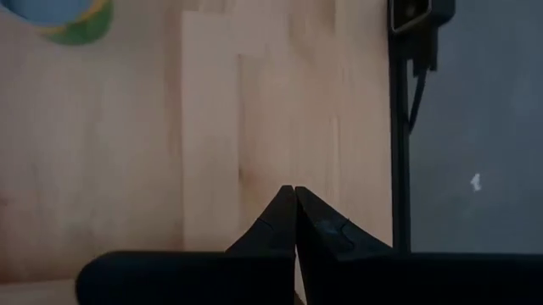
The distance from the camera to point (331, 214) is 0.080 m.
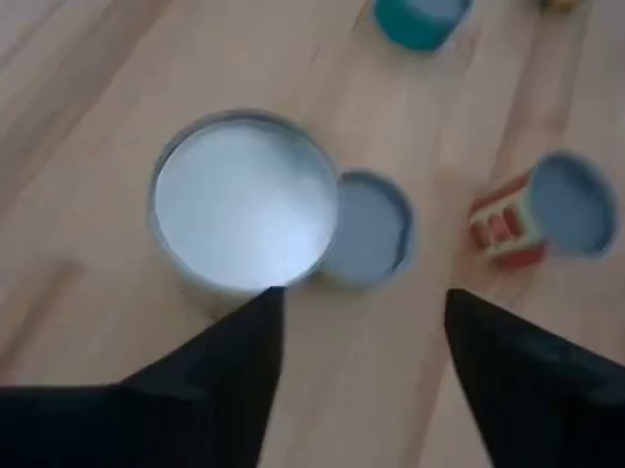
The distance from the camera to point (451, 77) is 0.307 m.
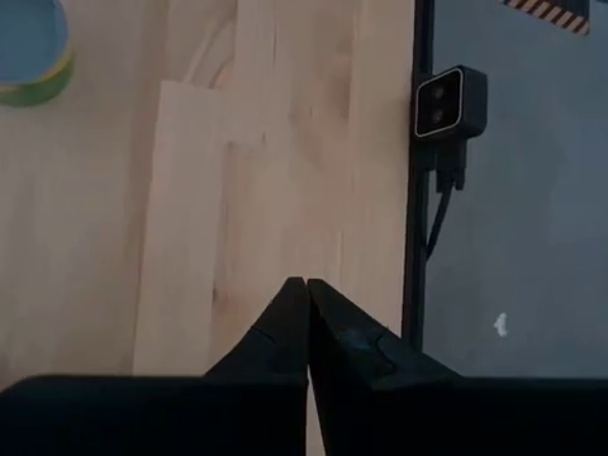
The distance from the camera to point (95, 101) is 0.242 m.
